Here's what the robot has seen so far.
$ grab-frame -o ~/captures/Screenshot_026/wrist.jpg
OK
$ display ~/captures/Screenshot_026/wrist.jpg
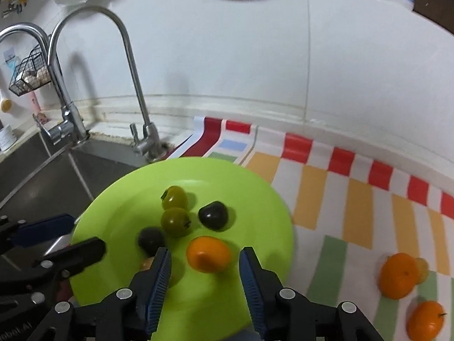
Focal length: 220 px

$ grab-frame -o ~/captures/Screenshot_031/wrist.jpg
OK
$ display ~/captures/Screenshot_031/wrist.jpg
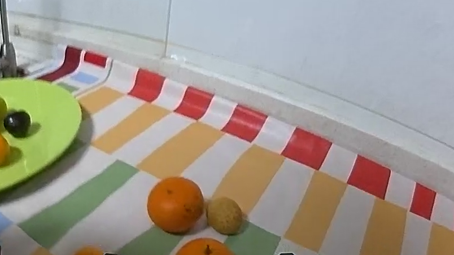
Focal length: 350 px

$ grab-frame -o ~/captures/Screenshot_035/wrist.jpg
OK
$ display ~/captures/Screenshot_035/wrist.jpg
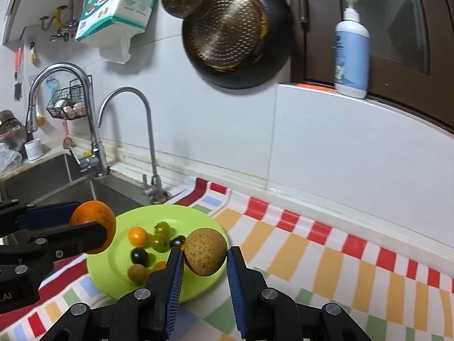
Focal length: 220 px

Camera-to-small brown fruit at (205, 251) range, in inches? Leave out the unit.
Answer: 4.4
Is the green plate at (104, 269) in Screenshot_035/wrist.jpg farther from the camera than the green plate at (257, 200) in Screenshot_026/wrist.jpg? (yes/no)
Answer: yes
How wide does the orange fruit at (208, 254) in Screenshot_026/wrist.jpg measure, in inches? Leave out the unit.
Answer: 1.5
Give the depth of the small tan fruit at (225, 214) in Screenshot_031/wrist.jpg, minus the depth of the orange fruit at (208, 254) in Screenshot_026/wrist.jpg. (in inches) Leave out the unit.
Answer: 3.6
